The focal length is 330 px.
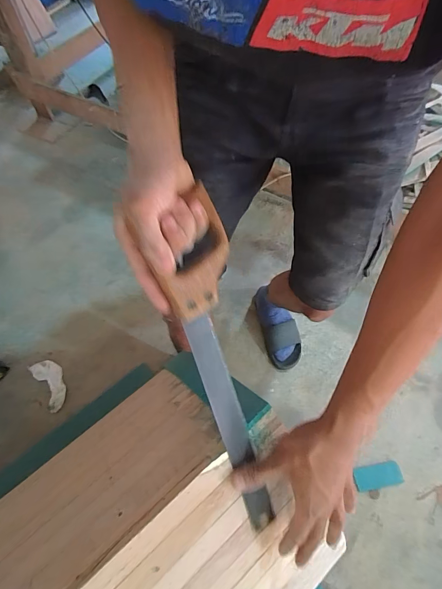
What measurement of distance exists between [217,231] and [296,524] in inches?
12.46

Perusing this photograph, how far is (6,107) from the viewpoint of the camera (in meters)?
1.616

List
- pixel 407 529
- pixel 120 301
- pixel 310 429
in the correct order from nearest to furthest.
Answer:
1. pixel 310 429
2. pixel 407 529
3. pixel 120 301

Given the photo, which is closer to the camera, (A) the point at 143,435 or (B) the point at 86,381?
(A) the point at 143,435

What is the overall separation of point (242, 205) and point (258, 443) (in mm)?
336

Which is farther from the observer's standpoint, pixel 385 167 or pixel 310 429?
pixel 385 167

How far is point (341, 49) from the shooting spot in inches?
8.72

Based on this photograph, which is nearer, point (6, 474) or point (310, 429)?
point (310, 429)

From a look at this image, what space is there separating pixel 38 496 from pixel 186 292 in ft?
1.325

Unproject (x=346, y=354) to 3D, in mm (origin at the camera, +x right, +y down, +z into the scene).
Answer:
(406, 197, 1067)

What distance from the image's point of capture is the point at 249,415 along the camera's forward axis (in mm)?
372

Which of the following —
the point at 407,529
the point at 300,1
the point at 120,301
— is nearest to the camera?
the point at 300,1

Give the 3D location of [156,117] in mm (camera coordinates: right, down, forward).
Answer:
(-62, -168, 314)

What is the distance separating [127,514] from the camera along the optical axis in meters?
0.350

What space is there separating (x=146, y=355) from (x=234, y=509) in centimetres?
72.8

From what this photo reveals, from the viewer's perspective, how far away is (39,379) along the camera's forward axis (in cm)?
96.6

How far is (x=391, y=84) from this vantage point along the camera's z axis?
0.378 meters

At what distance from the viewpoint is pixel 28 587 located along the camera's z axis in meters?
0.326

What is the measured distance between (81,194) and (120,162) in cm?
24.2

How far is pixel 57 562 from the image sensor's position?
336 millimetres

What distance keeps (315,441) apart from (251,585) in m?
0.223

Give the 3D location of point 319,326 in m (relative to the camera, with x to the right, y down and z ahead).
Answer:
(0.320, 0.104, 1.070)

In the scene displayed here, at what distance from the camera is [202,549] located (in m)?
0.351
